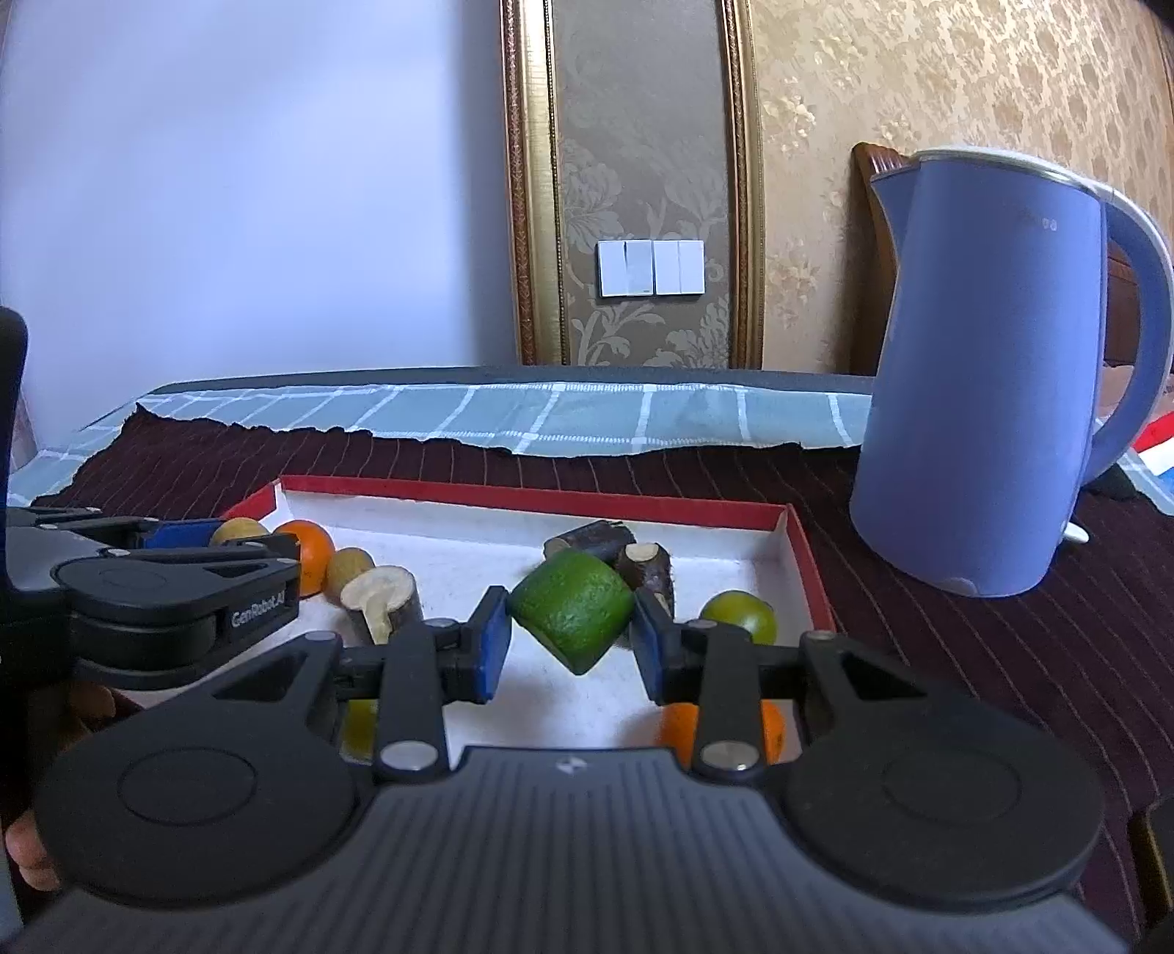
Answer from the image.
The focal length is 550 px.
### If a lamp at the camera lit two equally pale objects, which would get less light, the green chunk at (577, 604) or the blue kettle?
the blue kettle

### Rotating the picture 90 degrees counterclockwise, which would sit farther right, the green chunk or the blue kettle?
the green chunk

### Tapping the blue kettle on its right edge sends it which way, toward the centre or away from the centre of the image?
toward the centre

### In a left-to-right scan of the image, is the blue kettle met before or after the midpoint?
after

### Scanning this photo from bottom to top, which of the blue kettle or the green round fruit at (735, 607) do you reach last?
the blue kettle

